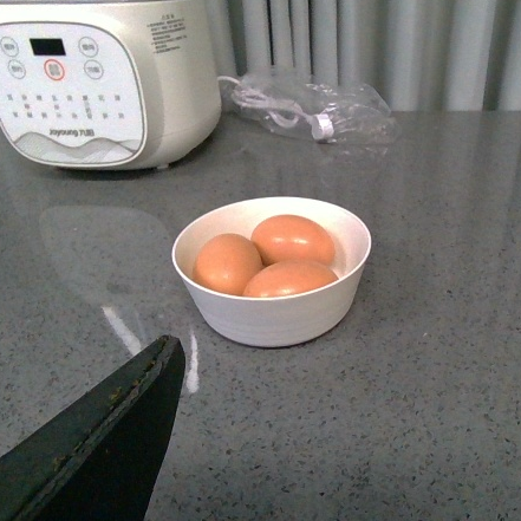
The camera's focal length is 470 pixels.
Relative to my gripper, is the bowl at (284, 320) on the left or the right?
left

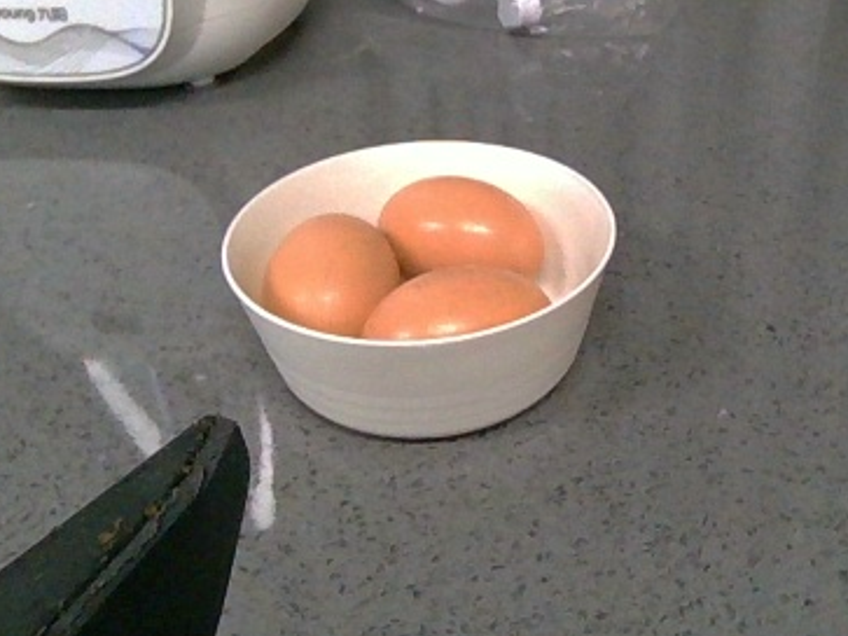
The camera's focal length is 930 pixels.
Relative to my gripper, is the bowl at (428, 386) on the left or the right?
left

